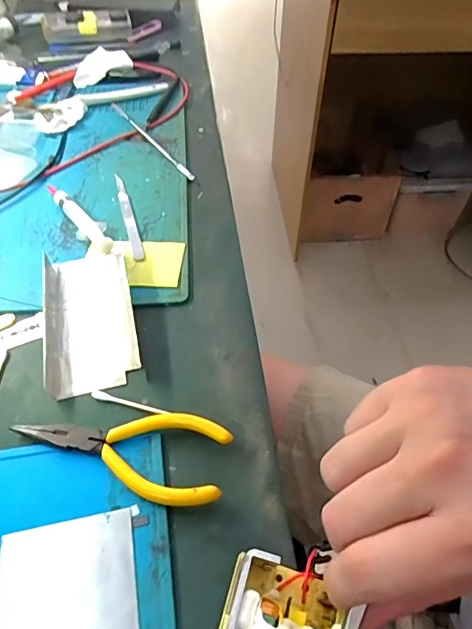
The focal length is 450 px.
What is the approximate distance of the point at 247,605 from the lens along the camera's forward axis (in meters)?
0.20

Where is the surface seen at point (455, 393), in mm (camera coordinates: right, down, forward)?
(86, 31, 177)

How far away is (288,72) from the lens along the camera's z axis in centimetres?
135.4

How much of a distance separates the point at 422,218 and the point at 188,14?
1041 mm

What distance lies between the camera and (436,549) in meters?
0.15

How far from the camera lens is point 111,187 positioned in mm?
440

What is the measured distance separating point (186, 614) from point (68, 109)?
520 millimetres

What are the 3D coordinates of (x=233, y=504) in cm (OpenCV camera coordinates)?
(-0.1, 10.6, 25.3)

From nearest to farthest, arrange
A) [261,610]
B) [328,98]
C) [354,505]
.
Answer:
[354,505], [261,610], [328,98]

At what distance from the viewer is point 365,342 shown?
1291 mm

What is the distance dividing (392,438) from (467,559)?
45 millimetres

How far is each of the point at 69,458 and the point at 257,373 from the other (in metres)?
0.13

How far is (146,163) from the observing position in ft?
1.53

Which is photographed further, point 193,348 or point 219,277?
point 219,277

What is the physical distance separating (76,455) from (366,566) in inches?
6.94

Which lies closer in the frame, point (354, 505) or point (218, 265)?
point (354, 505)

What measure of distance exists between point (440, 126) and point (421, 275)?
0.56 metres

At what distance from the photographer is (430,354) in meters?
1.27

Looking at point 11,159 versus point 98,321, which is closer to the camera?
point 98,321

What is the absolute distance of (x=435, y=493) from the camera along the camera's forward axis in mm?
155

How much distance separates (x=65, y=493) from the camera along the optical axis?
25.6cm

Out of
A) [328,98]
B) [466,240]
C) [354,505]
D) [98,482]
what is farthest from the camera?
[466,240]

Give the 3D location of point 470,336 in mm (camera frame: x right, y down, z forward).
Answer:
(669, 63, 1295)
